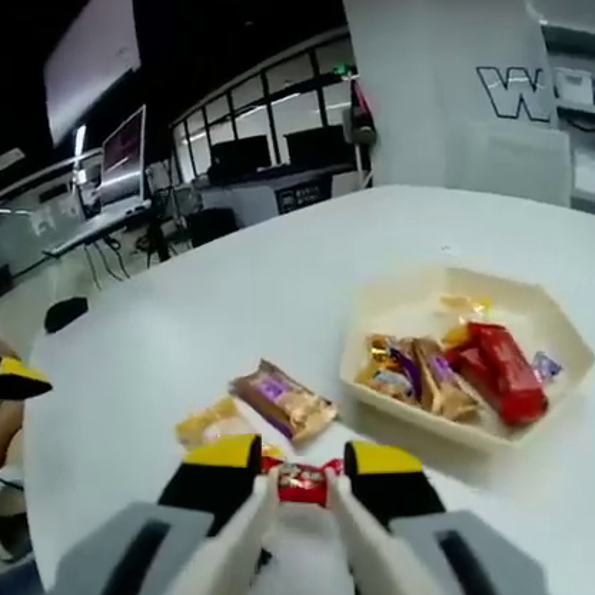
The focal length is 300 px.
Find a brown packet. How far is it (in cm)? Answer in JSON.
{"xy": [295, 409], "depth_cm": 19.1}
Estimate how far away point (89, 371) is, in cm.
28.0
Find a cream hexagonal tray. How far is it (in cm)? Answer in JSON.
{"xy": [401, 305], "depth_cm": 28.3}
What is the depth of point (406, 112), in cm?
196.8
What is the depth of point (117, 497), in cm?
14.5
